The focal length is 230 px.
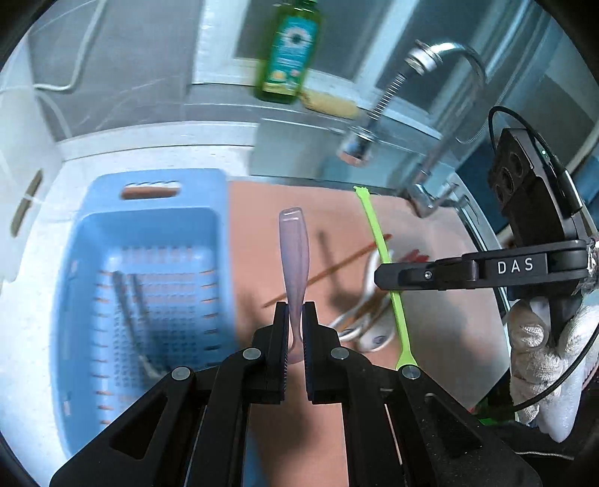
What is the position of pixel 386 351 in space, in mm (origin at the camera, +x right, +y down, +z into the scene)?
(107, 122, 240)

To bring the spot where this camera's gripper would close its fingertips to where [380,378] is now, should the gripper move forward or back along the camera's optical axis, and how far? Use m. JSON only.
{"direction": "back", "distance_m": 0.062}

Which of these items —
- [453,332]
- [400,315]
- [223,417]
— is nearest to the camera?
[223,417]

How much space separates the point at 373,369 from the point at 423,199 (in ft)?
1.326

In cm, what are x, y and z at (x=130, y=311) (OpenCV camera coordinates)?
(-18.6, 7.1, 20.3)

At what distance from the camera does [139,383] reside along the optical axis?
0.549 feet

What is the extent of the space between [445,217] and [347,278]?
0.336m

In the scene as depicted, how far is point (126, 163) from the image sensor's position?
0.315 m

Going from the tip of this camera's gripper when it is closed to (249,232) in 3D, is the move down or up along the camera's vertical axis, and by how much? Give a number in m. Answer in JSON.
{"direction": "up", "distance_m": 0.055}

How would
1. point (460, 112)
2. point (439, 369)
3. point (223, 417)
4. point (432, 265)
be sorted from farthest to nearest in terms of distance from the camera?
point (460, 112) > point (439, 369) > point (432, 265) > point (223, 417)

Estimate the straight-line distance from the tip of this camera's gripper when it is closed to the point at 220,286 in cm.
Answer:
7.9

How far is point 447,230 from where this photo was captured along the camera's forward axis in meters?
0.417

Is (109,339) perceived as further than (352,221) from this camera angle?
No

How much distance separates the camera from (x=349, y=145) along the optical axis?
27.0 centimetres

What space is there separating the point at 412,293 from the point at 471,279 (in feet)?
0.726

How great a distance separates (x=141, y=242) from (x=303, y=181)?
0.285 metres

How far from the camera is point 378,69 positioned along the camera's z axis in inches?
16.59

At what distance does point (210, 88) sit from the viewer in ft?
1.201

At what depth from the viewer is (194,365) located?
198 millimetres

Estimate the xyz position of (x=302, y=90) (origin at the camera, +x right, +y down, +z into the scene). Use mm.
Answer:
(13, -340, 411)

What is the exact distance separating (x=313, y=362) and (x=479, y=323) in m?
0.412

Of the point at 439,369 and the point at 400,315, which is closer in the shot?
the point at 400,315

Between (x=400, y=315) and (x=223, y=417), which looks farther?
(x=400, y=315)

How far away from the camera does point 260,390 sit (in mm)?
66

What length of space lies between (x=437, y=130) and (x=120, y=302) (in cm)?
94.8

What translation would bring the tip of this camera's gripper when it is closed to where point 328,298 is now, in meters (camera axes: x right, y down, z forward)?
(0.038, 0.022, 0.129)

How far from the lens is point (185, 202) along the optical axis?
21.5 cm
